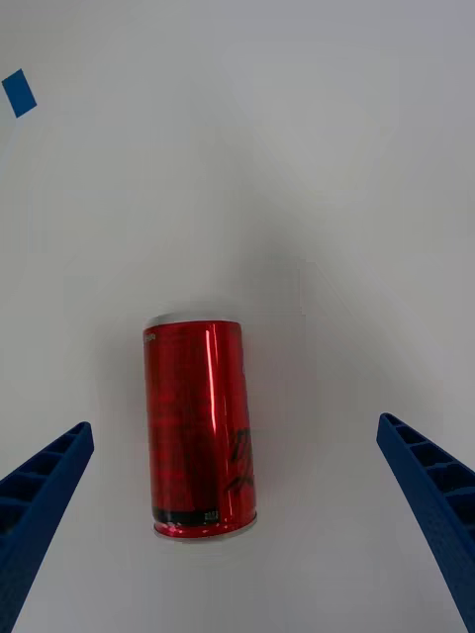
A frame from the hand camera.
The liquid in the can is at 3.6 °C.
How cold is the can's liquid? 3.6 °C
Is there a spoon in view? No, there isn't.
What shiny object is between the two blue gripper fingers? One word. Can
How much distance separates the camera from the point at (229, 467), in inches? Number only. 7.1
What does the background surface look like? It is a plain, smooth, whitish-grey surface with soft shadows.
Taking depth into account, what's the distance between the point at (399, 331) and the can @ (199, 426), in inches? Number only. 4.8
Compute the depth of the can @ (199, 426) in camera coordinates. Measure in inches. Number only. 7.1
